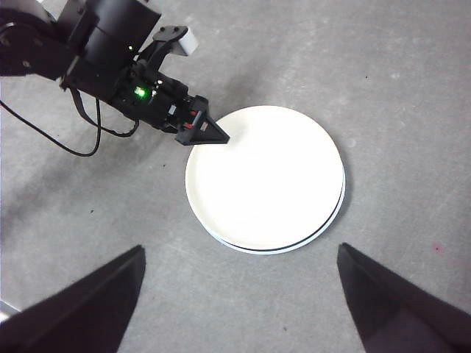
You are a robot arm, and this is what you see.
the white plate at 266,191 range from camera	44.8 centimeters.
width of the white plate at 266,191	21.0 centimeters.
